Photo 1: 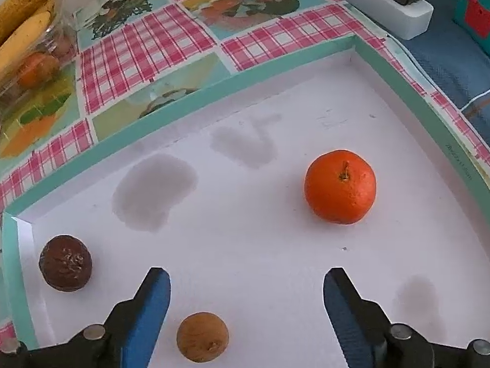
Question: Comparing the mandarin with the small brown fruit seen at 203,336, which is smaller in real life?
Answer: the small brown fruit

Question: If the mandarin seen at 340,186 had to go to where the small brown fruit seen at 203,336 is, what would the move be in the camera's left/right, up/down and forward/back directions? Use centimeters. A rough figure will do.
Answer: 7cm left; 7cm down; 1cm back

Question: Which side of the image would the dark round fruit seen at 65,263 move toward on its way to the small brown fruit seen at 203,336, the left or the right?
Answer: right

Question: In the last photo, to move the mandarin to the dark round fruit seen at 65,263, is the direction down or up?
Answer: down

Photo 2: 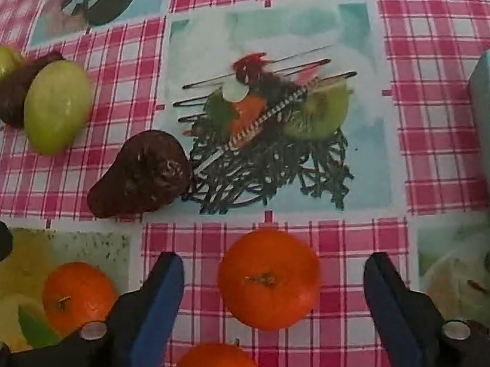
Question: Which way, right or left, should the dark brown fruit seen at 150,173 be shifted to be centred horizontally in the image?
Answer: right

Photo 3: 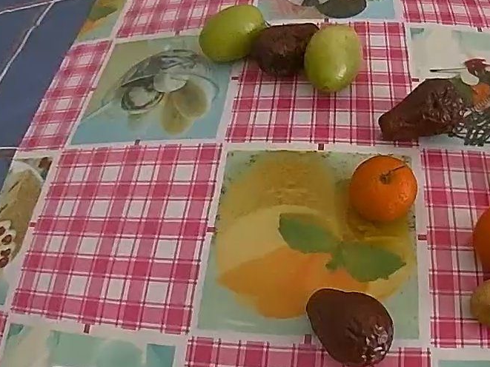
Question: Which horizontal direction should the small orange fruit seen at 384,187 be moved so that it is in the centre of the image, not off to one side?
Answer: left

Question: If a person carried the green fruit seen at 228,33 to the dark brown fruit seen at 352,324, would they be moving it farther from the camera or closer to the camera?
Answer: closer

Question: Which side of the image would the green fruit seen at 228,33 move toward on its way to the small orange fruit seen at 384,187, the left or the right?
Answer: right

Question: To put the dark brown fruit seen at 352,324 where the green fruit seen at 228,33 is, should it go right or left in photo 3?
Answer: left

